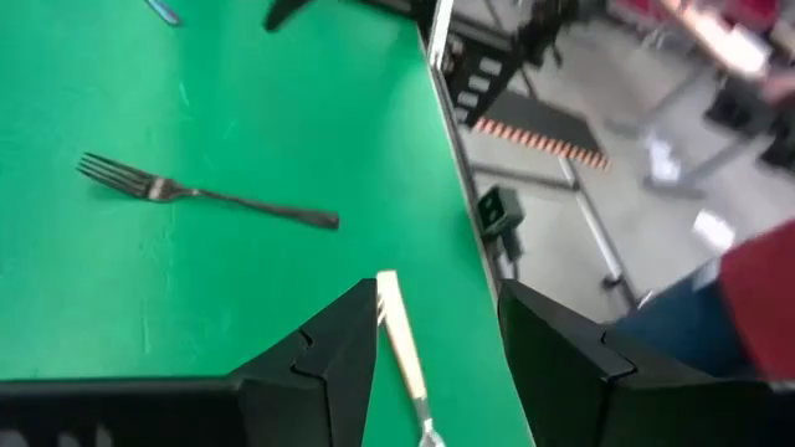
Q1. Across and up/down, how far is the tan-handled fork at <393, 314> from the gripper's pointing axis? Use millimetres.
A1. left 18 millimetres, then down 134 millimetres

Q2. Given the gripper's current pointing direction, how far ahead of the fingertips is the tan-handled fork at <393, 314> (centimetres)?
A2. 20.5 centimetres

